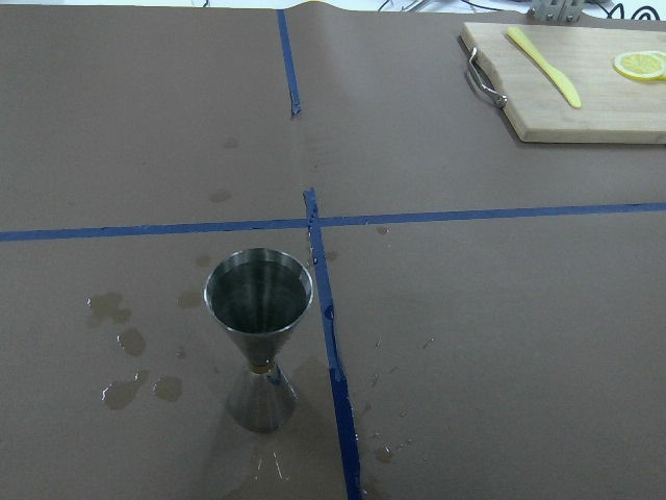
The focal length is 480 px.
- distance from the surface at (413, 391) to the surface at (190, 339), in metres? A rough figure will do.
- I get 0.15 m.
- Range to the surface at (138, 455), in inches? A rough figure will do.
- Looks like 11 in.
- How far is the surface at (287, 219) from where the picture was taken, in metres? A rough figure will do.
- That's 0.40 m.
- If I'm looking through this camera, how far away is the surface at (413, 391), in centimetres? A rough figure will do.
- Around 31 cm.
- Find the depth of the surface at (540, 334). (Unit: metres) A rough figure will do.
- It's roughly 0.35 m from the lens.
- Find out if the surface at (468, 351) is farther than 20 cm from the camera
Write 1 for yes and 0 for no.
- 1
